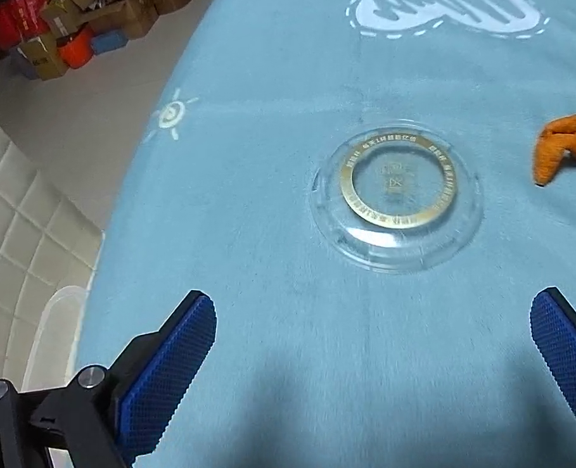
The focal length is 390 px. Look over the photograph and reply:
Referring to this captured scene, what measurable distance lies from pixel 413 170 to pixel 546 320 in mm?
118

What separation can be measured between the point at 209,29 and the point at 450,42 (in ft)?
0.668

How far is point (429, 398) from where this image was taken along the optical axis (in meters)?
0.143

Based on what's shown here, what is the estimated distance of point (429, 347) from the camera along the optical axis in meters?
0.152

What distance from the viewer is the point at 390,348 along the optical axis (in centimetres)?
15.7

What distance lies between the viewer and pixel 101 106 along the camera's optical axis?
63.34 inches

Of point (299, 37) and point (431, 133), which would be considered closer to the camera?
point (431, 133)

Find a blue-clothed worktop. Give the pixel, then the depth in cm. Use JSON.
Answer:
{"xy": [500, 75], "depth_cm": 21.0}

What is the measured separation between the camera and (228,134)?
23.4 centimetres

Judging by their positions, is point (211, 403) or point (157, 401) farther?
point (211, 403)

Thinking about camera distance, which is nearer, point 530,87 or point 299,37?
point 530,87

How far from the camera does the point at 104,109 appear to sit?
1.587 m

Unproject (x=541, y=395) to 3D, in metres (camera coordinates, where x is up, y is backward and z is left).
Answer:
(-0.072, -0.129, -0.101)

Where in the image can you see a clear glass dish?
(396, 201)

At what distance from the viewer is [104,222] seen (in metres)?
1.274

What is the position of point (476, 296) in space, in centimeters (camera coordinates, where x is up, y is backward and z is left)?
(-2.9, -15.6, -8.1)

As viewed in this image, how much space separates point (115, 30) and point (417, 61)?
2.115 m

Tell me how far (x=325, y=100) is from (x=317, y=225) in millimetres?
86

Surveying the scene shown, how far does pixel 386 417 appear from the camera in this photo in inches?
5.68

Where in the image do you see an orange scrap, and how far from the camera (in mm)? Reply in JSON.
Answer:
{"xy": [563, 147], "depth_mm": 159}
